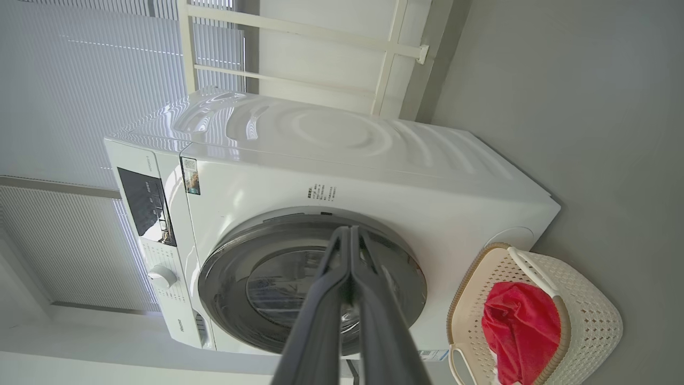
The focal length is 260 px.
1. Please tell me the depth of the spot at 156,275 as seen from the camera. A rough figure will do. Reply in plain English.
I'd estimate 0.54 meters.
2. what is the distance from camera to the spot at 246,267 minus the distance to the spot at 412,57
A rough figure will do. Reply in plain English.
Around -0.55 meters, I think.
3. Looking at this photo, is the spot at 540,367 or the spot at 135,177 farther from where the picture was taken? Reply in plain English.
Probably the spot at 135,177.
